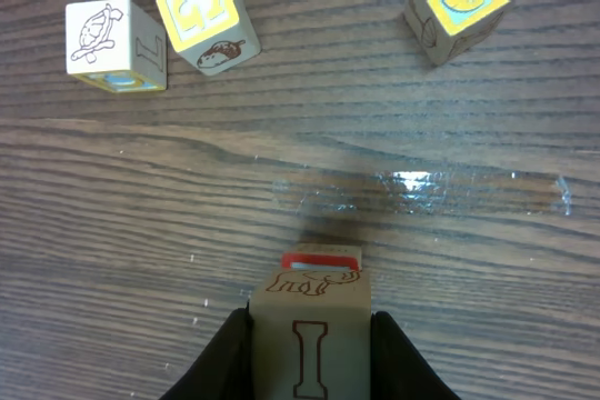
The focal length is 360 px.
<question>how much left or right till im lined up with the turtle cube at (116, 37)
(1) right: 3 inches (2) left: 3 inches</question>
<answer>(2) left: 3 inches</answer>
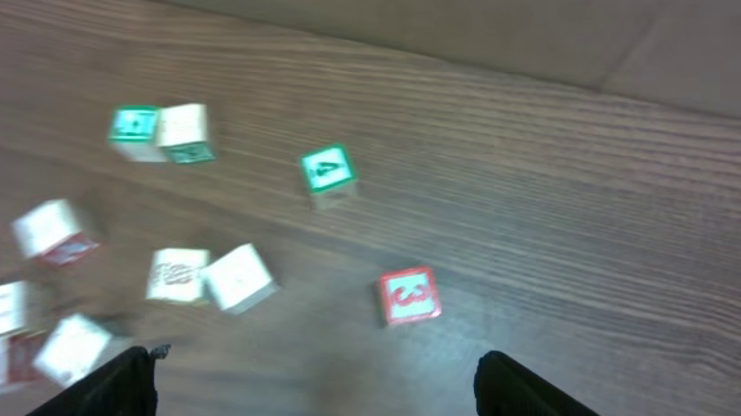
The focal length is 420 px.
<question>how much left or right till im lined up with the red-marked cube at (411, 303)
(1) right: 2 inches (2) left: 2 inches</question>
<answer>(1) right: 2 inches</answer>
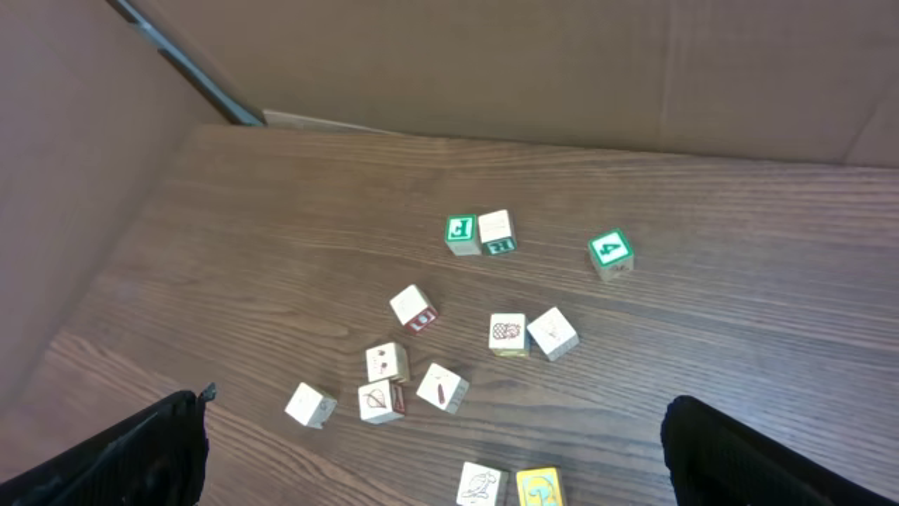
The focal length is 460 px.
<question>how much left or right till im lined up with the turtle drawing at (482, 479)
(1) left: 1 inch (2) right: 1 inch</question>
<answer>(2) right: 1 inch</answer>
